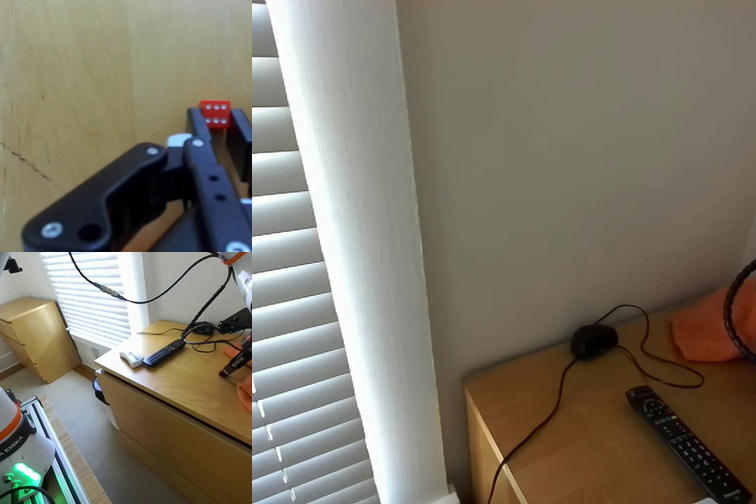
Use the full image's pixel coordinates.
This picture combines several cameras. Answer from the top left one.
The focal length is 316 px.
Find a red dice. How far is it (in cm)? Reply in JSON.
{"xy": [216, 114], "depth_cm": 16.9}
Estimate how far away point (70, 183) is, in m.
0.180
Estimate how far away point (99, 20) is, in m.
0.192
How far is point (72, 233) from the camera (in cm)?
8.1
